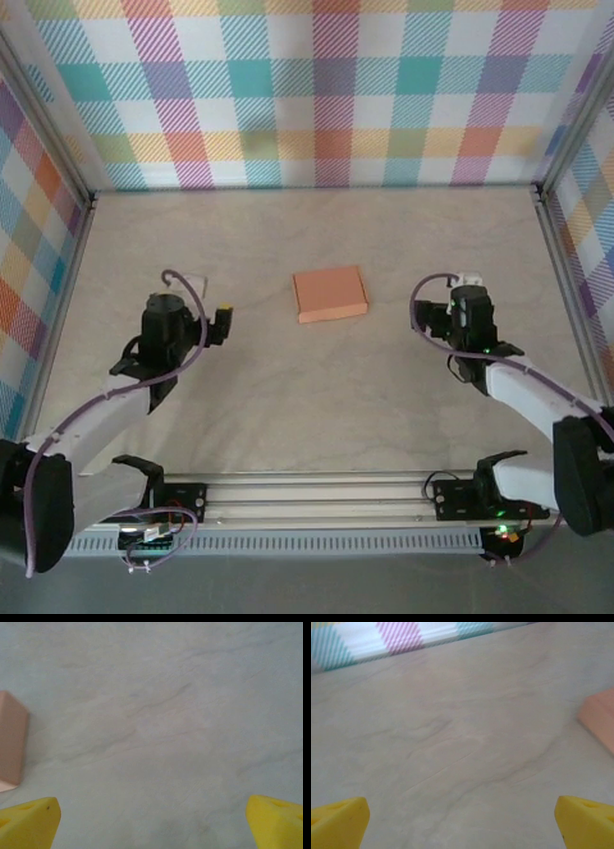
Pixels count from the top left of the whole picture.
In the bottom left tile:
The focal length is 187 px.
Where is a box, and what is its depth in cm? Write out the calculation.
Position in the image: (12, 743)
Edge pixels: (14, 697), (14, 788)
Size in the image = 788 - 697 = 91 px
Real size ≈ 10.7 cm
Distance from the camera = focal length × real size / size in the image = 187 × 10.7 / 91 = 22.0 cm
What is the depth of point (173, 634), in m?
0.295
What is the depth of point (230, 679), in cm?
24.3
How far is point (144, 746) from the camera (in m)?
0.209
